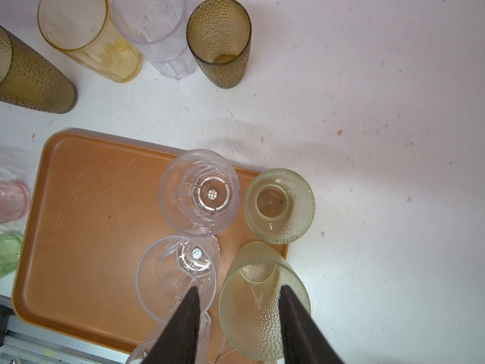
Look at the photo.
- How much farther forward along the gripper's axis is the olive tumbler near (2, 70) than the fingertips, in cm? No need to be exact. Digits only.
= 20
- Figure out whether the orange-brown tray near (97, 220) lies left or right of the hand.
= left
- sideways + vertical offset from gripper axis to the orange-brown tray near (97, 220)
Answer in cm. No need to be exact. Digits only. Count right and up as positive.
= (-20, -10)
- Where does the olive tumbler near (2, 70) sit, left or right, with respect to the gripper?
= left
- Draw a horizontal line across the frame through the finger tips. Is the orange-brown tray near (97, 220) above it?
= yes
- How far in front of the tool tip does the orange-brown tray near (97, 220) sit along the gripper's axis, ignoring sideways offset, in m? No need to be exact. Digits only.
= 0.19
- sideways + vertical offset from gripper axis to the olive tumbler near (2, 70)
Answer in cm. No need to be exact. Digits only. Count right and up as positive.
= (-26, 9)
